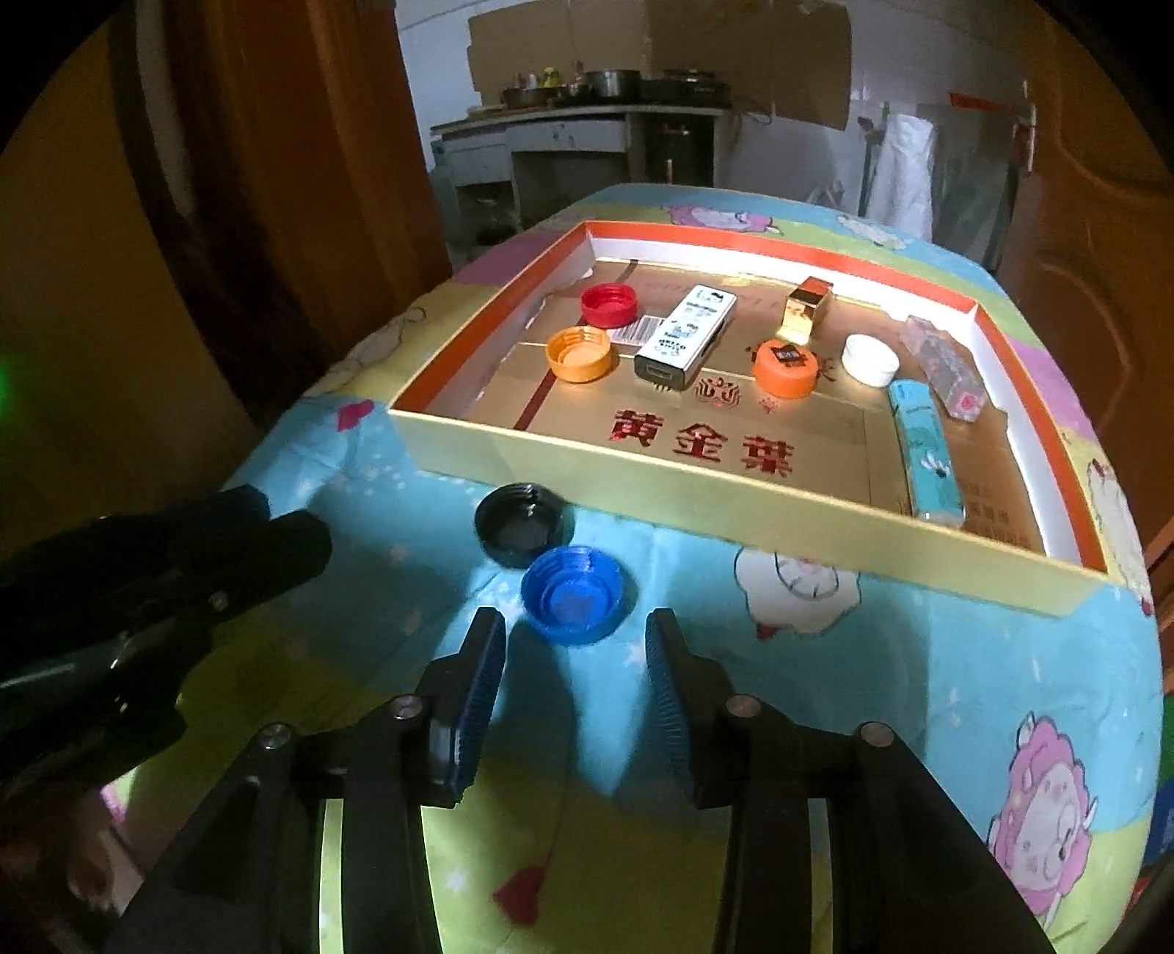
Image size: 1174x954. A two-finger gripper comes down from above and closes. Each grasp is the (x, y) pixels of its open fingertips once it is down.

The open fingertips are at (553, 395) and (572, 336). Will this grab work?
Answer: Yes

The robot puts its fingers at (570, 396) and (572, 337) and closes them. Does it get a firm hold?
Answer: Yes

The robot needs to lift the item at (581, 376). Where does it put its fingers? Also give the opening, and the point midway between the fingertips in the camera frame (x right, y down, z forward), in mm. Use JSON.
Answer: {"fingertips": [[527, 367], [627, 349]], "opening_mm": 50, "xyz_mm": [0, -71, 214]}

